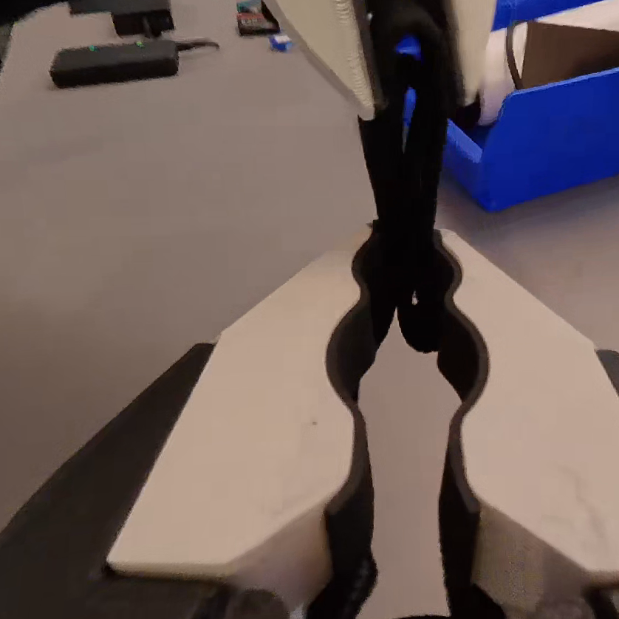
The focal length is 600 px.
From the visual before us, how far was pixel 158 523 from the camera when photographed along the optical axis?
73 mm

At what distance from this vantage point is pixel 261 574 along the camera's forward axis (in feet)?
0.22

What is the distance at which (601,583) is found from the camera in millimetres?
59

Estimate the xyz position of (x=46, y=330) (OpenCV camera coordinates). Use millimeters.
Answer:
(-157, 12, 404)

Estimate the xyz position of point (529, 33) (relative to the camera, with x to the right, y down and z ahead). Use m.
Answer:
(0.184, -0.228, 0.460)

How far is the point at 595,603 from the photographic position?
5.8 centimetres

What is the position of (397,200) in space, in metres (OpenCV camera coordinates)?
(0.019, -0.022, 0.119)

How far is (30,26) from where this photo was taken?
2.753 ft

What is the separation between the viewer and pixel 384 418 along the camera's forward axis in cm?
32.1

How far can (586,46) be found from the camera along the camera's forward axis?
462mm

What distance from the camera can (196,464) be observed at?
7.9 cm

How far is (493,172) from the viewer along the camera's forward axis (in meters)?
0.40
